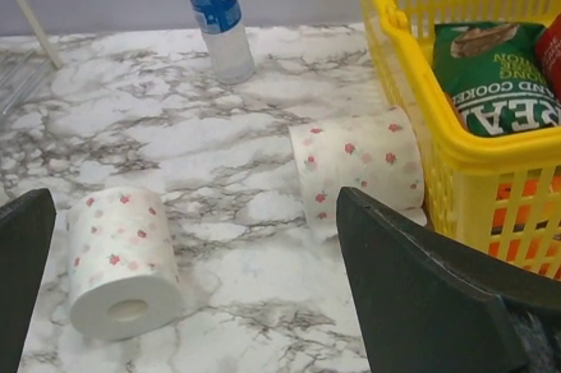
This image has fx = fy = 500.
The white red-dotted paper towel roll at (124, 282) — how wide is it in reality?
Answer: 9.9 cm
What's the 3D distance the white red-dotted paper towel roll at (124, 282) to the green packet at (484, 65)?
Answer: 44.5 cm
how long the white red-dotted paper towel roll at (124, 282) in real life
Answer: 14.9 cm
